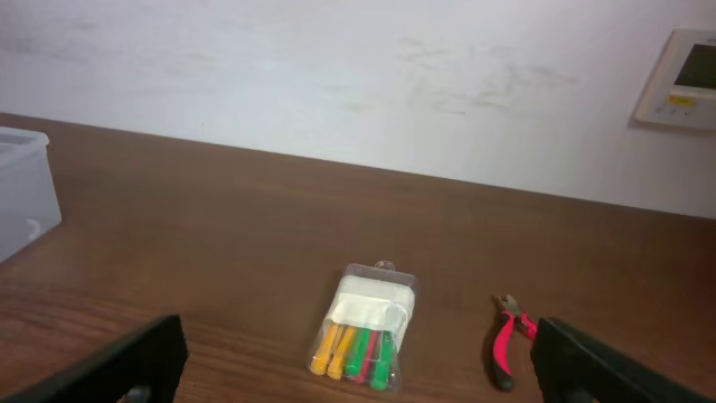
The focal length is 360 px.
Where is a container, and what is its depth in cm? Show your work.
Position in the image: (22, 191)
Endpoints: (30, 131), (30, 242)
Span in the image = 242 - 131 = 111 px
Real span: about 11.3 cm
Distance from the camera = focal length * real span / span in the image = 360 * 11.3 / 111 = 36.6 cm
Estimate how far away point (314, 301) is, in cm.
34.3
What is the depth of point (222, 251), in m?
0.395
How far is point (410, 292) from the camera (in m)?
0.314
